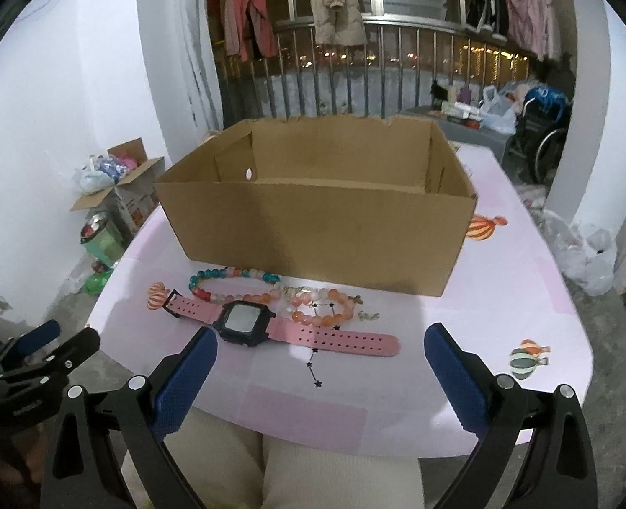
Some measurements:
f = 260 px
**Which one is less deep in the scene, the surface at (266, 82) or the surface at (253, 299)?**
the surface at (253, 299)

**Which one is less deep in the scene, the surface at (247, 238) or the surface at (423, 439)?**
the surface at (423, 439)

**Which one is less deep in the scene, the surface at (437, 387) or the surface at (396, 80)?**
the surface at (437, 387)

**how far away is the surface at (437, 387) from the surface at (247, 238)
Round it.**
approx. 22 cm

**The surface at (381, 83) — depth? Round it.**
approx. 186 cm

